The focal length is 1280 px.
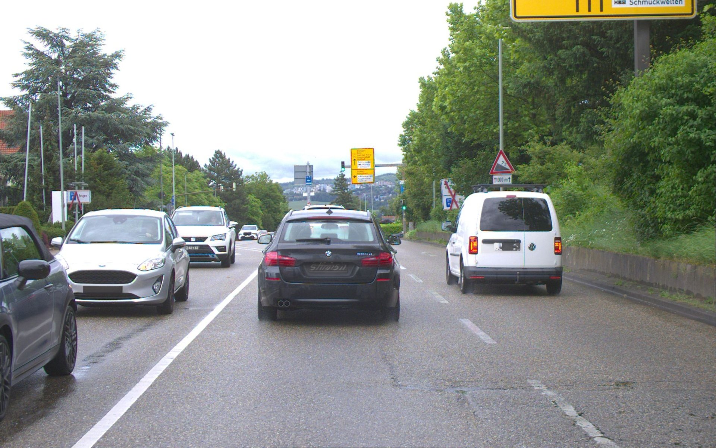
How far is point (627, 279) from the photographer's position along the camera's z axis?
76.8 ft

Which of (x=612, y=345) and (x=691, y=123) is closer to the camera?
(x=612, y=345)

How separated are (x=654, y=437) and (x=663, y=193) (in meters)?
15.1

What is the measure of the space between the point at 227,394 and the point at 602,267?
18.8 metres

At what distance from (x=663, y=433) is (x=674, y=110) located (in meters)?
13.0

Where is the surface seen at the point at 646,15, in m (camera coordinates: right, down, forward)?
(5.62, -3.92, 24.71)

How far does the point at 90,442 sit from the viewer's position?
7872 mm

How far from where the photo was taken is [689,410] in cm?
933

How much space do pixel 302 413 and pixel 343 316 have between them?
24.7 feet

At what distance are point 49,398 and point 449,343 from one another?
5.18 metres

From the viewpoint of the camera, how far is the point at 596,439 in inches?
324

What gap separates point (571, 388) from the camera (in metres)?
10.4

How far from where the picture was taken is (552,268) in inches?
831

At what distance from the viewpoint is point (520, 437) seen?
27.1 ft

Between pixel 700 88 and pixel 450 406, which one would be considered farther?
pixel 700 88

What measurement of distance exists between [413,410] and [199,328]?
6.21m

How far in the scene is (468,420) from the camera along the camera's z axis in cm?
894

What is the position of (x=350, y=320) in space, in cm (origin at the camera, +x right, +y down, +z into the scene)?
(-6, 125, 1598)

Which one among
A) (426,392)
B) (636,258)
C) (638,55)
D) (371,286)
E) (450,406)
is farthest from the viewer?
(638,55)

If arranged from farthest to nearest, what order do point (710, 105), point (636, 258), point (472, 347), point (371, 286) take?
point (636, 258), point (710, 105), point (371, 286), point (472, 347)

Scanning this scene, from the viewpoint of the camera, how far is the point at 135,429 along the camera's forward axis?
27.5 feet

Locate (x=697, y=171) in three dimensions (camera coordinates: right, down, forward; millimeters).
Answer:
(5598, -779, 20902)

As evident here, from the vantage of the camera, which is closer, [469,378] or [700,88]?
[469,378]
